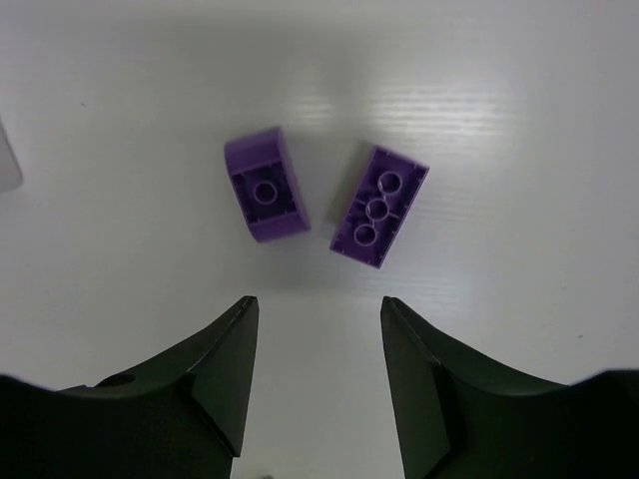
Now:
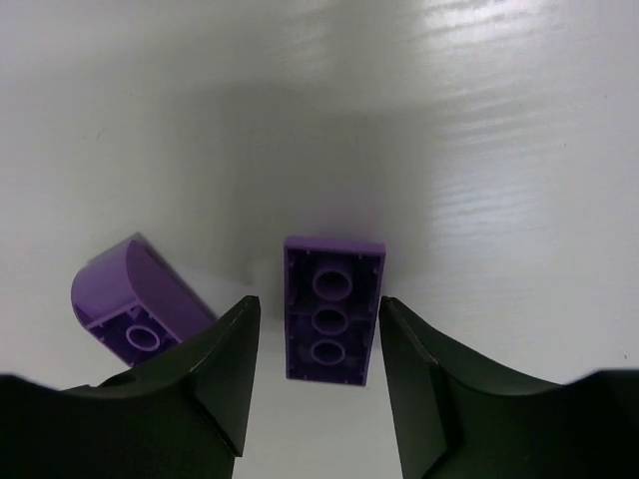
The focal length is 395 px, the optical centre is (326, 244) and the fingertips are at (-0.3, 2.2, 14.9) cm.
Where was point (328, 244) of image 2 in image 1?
[400, 154]
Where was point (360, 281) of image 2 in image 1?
[407, 185]
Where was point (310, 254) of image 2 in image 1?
[387, 156]
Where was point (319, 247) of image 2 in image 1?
[394, 154]
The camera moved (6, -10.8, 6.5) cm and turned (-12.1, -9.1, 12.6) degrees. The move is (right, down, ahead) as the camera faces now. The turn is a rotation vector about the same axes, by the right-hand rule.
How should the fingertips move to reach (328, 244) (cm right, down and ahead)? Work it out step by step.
Same point in image 1: (400, 154)
Lens distortion: small
Without the rotation = (400, 154) rotated by (12.1, 9.1, -12.6) degrees = (442, 31)
Disparity in y = 31 - 244 = -213 px
Pixels from centre = 31 - 244 = -213 px
Depth = (focal length * move down - pixels from centre * move ahead) / disparity = (395 * (-10.8) - (-213) * 6.5) / (-213) = (-4266 - (-1384.5)) / (-213) = -2881.5 / (-213) = 13.5 cm
Right of the camera = (x - centre x) * depth / focal length = (328 - 326) * 13.5 / 395 = 0.1 cm
Down from the camera = (y - centre y) * depth / focal length = (244 - 244) * 13.5 / 395 = 0.0 cm
Offset = (right, down, depth) - fingertips = (0.1, 0.0, 13.5) - (-0.3, 2.2, 14.9) = (0.4, -2.2, -1.4) cm
Is that point where the fingertips would close? no
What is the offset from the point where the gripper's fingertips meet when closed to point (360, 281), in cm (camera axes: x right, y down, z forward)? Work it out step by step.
Same point in image 1: (407, 185)
Lens distortion: small
Without the rotation = (407, 185) rotated by (12.1, 9.1, -12.6) degrees = (456, 65)
Disparity in y = 65 - 281 = -216 px
Pixels from centre = 65 - 244 = -179 px
Depth = (focal length * move down - pixels from centre * move ahead) / disparity = (395 * (-10.8) - (-179) * 6.5) / (-216) = (-4266 - (-1163.5)) / (-216) = -3102.5 / (-216) = 14.4 cm
Right of the camera = (x - centre x) * depth / focal length = (360 - 326) * 14.4 / 395 = 1.2 cm
Down from the camera = (y - centre y) * depth / focal length = (281 - 244) * 14.4 / 395 = 1.3 cm
Offset = (right, down, depth) - fingertips = (1.2, 1.3, 14.4) - (-0.3, 2.2, 14.9) = (1.5, -0.9, -0.5) cm
Is that point where the fingertips would close? yes
